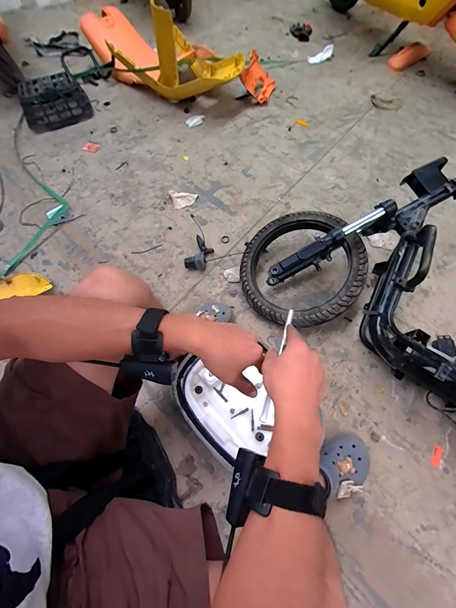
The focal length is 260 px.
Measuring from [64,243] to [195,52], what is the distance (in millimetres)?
1215

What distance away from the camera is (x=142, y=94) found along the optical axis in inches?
50.12

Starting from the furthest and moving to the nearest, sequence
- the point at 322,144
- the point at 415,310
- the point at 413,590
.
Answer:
the point at 322,144 > the point at 415,310 > the point at 413,590

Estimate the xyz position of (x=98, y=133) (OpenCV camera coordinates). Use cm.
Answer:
(-55.8, -73.5, 113.9)

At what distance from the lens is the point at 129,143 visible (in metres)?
1.144

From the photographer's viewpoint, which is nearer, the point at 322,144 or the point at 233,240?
the point at 233,240

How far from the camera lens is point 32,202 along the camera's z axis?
3.304ft

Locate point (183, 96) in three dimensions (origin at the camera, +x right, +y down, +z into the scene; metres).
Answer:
(-0.209, -0.967, 1.227)

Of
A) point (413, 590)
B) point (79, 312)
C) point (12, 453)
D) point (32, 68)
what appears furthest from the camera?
point (32, 68)

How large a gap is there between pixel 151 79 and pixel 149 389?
1.362 m

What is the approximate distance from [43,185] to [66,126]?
0.338 meters

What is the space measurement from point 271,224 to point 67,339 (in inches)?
27.57

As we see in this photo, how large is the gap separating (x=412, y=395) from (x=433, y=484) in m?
0.204

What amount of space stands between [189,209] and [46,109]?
0.786 m

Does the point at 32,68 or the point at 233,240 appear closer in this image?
the point at 233,240

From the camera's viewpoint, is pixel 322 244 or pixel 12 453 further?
pixel 322 244

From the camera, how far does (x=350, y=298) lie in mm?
720

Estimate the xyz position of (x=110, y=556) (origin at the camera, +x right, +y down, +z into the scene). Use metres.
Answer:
(-0.144, 0.309, 0.323)

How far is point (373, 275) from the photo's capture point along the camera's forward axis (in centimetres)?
86.1

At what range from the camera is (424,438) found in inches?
26.52

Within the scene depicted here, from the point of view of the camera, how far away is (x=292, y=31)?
1607 mm

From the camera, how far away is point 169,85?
1157mm

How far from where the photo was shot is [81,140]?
112.3cm
